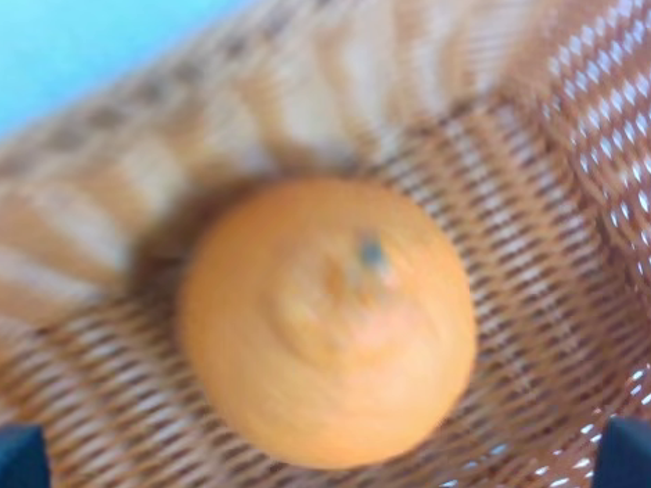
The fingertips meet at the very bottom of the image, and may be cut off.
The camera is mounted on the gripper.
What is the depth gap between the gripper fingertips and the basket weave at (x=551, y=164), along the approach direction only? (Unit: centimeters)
17.1
